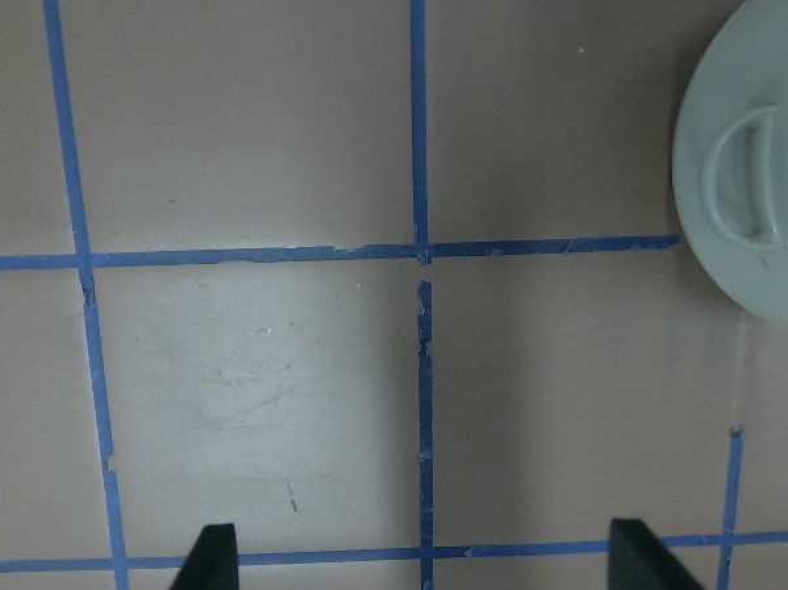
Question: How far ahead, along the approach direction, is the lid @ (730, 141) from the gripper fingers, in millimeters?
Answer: Approx. 168 mm.

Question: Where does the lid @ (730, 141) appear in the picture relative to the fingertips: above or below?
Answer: In the picture, the lid @ (730, 141) is above the fingertips.

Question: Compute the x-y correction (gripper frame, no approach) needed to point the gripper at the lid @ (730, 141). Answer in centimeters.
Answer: You'd move 17.4 cm right and 13.2 cm up.

